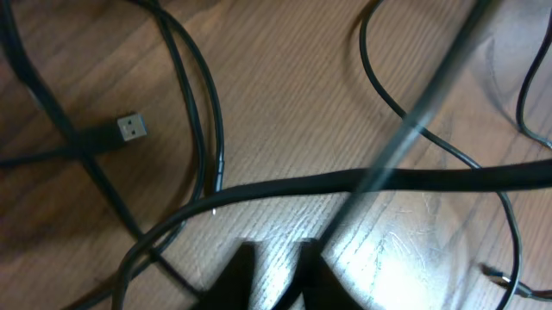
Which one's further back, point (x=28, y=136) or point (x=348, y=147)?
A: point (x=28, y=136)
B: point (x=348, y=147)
B
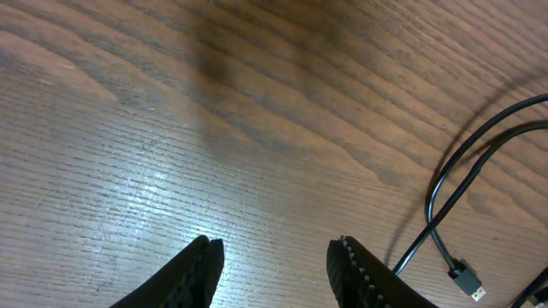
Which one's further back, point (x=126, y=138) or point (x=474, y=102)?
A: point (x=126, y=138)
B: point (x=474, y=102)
B
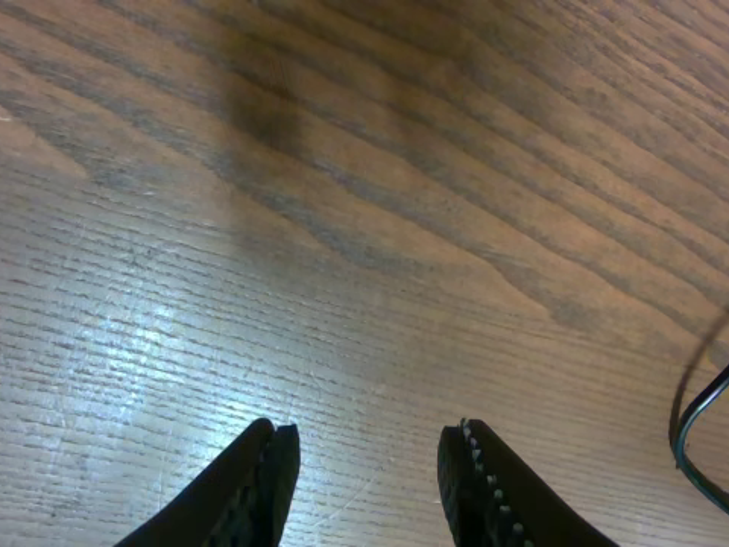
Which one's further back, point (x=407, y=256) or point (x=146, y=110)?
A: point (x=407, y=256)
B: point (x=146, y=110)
A
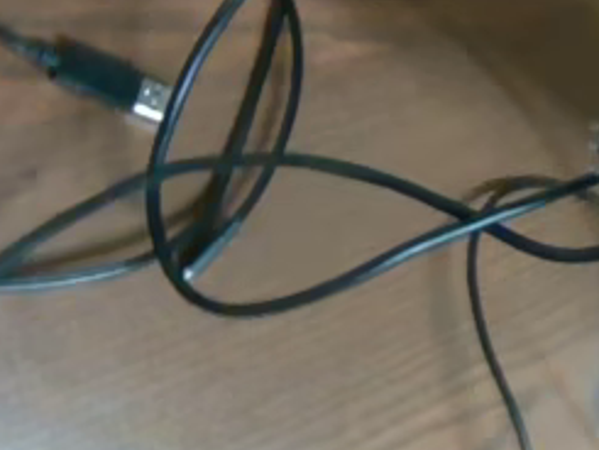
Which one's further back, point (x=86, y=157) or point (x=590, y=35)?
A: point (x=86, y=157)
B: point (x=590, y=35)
B
